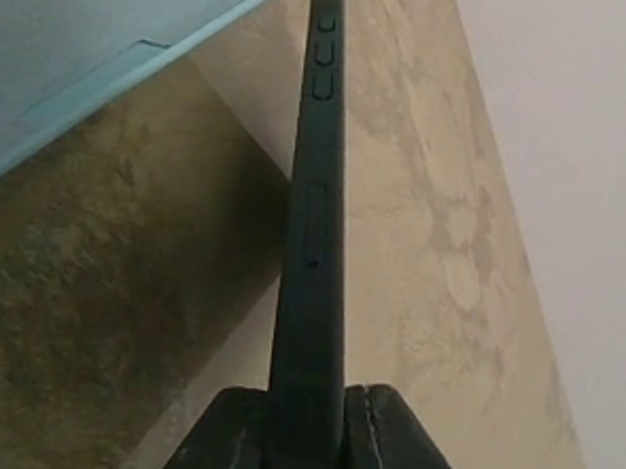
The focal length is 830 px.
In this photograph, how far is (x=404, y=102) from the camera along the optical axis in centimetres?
30.1

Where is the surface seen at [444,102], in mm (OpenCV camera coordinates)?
(54, -55, 342)

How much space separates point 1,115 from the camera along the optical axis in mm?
124

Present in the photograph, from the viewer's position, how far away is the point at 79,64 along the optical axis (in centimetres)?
13.8

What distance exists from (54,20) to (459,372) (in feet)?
0.753

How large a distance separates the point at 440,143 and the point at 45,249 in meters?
0.218

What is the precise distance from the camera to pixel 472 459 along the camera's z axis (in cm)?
32.0

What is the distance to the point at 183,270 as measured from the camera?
0.174 metres

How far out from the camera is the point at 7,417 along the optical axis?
0.131 m

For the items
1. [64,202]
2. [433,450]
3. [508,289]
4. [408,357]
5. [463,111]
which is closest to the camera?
[433,450]

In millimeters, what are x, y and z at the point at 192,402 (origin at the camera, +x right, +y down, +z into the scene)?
(-25, 34, 173)

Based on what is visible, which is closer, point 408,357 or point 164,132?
point 164,132

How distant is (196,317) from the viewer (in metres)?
0.177

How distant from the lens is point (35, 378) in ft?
0.446

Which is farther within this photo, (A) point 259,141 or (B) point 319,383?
(A) point 259,141

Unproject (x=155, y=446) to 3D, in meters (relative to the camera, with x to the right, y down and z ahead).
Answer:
(-0.030, 0.040, 0.162)

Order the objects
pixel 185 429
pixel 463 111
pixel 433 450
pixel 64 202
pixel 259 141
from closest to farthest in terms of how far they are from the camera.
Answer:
pixel 433 450
pixel 64 202
pixel 185 429
pixel 259 141
pixel 463 111

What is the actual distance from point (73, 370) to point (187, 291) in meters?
0.036

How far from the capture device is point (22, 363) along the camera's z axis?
0.440 feet

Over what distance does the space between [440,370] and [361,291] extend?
0.067 metres

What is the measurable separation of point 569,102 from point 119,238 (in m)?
0.285

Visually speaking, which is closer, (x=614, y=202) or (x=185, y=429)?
(x=185, y=429)

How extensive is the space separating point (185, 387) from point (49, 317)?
0.130 ft
